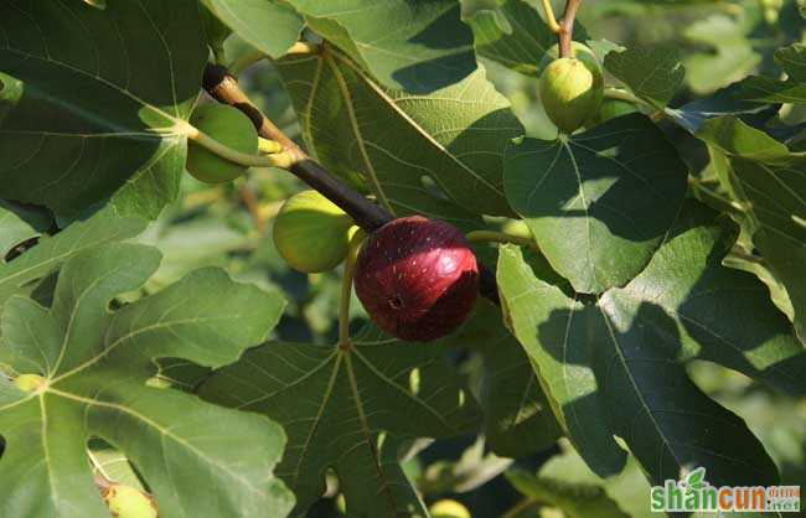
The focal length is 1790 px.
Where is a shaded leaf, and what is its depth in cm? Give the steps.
Pixel: (657, 353)
Endpoints: (506, 306), (801, 393)
Span in pixels = √((801 − 506)² + (393 − 306)²) = 308 px
Physical span ≈ 11.7 cm
Depth = focal length × physical span / span in pixels = 1790 × 11.7 / 308 = 68.0 cm
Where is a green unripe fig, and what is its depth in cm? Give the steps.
Pixel: (226, 135)
Endpoints: (207, 182), (232, 107)
Span in pixels = √((232 − 207)² + (182 − 107)²) = 79 px
Physical span ≈ 3.0 cm
Depth = focal length × physical span / span in pixels = 1790 × 3.0 / 79 = 68.0 cm
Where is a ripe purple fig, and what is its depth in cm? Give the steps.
Pixel: (417, 278)
Endpoints: (387, 223), (448, 333)
Span in pixels = √((448 − 387)² + (333 − 223)²) = 126 px
Physical span ≈ 4.7 cm
Depth = focal length × physical span / span in pixels = 1790 × 4.7 / 126 = 66.8 cm
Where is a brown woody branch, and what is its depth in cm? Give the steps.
Pixel: (311, 169)
Endpoints: (202, 79), (497, 302)
Span in pixels = √((497 − 202)² + (302 − 79)²) = 370 px
Physical span ≈ 14.2 cm
Depth = focal length × physical span / span in pixels = 1790 × 14.2 / 370 = 68.7 cm
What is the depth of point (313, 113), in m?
0.742
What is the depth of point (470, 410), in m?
0.755
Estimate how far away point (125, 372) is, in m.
0.616
